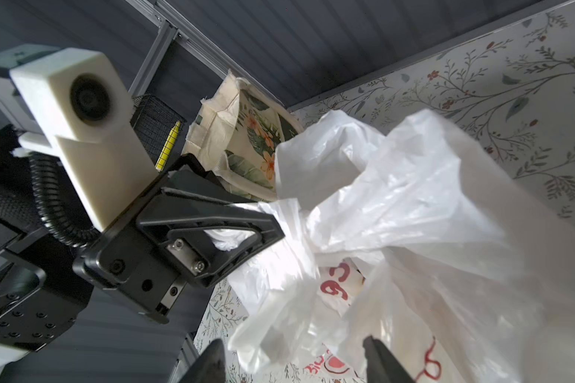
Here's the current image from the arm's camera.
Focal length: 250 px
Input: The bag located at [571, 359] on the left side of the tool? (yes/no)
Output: No
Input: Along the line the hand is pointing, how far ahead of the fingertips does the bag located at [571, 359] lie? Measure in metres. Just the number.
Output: 0.071
